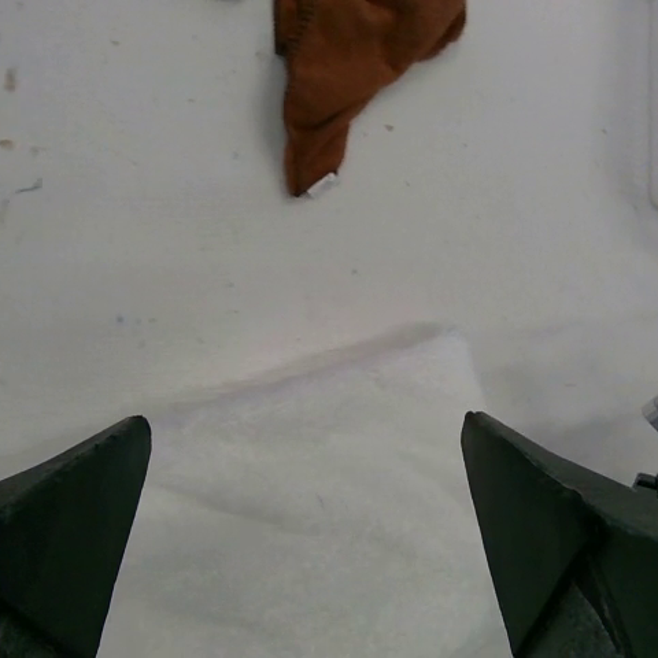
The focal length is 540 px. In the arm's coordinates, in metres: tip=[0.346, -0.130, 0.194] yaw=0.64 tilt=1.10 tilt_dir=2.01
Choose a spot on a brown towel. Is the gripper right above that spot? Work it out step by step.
Brown towel: at (344, 48)
Going straight down, the gripper lands at: (203, 437)
Offset right in the picture ≈ 0.078 m
Offset up in the picture ≈ 0.269 m
Picture right, in the arm's axes = (cos(yaw), sin(yaw)) = (cos(0.64), sin(0.64)) = (0.802, 0.597)
Picture up, in the arm's axes = (-sin(yaw), cos(yaw)) = (-0.597, 0.802)
Move = offset right * picture right + offset up * picture up = 0.078 * (0.802, 0.597) + 0.269 * (-0.597, 0.802) = (-0.098, 0.262) m
Goal = tip + move = (0.346, -0.130) + (-0.098, 0.262) = (0.248, 0.132) m
Length of the move = sqrt((-0.098)^2 + 0.262^2) = 0.280 m
Lined up (within 0.02 m)? 0.280 >= 0.02, so no
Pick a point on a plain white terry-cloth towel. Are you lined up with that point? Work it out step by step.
Plain white terry-cloth towel: at (305, 527)
Going straight down, the gripper lands at: (203, 437)
Offset right in the picture ≈ 0.062 m
Offset up in the picture ≈ -0.052 m
Picture right, in the arm's axes = (cos(yaw), sin(yaw)) = (cos(0.64), sin(0.64)) = (0.802, 0.597)
Picture up, in the arm's axes = (-sin(yaw), cos(yaw)) = (-0.597, 0.802)
Move = offset right * picture right + offset up * picture up = 0.062 * (0.802, 0.597) + (-0.052) * (-0.597, 0.802) = (0.081, -0.005) m
Goal = tip + move = (0.346, -0.130) + (0.081, -0.005) = (0.427, -0.135) m
Length of the move = sqrt(0.081^2 + (-0.005)^2) = 0.081 m
Lined up (within 0.02 m)? 0.081 >= 0.02, so no
